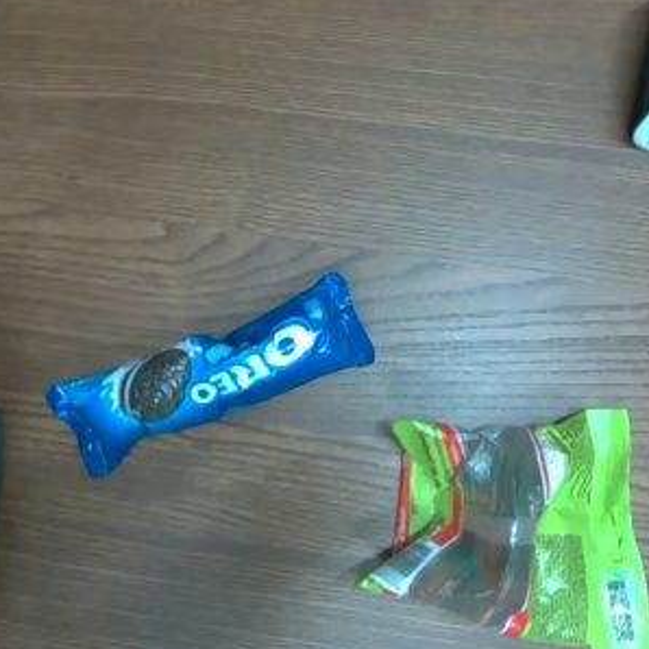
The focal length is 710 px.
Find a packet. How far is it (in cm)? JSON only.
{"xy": [515, 549], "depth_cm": 38.6}
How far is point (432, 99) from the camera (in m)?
0.492
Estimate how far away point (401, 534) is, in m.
0.436
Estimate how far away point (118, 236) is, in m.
0.472
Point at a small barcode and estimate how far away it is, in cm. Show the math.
Position in the image: (397, 571)
Edges: (385, 587), (431, 540)
Apparent span = √((431 − 385)² + (587 − 540)²) = 66 px
True span ≈ 3.7 cm
Depth = focal length × true span / apparent span = 710 × 3.7 / 66 = 39.8 cm
